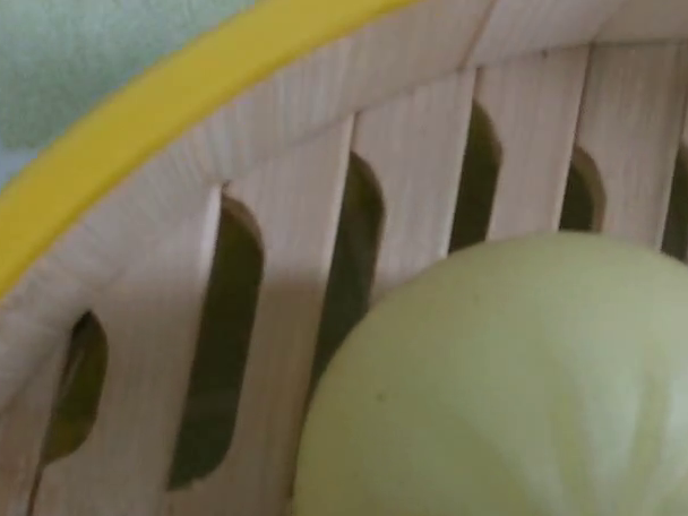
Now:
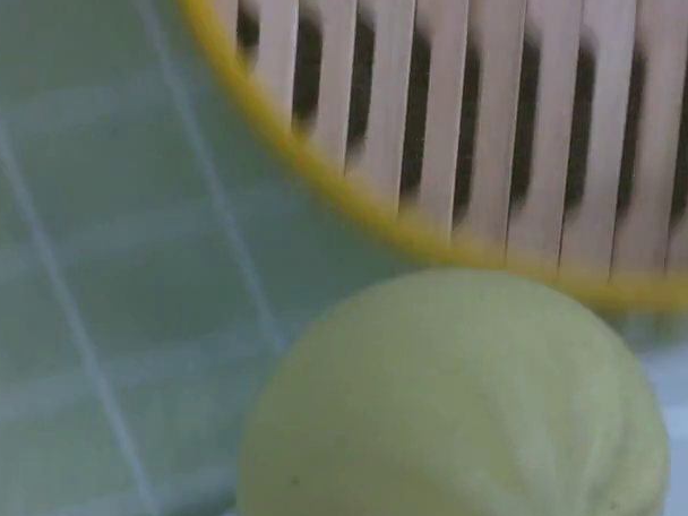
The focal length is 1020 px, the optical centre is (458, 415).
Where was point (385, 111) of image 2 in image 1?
out of view
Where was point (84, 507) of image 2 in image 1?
out of view
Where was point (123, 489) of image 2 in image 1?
out of view
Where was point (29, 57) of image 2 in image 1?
out of view
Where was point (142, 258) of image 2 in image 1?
out of view
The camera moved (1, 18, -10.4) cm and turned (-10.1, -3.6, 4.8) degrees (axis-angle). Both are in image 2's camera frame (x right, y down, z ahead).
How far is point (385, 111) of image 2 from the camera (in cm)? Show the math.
In image 1: out of view, so can't triangulate
Depth by eye ≈ 26.2 cm
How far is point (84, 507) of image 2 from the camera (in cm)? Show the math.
In image 1: out of view, so can't triangulate
Depth by eye ≈ 27.5 cm
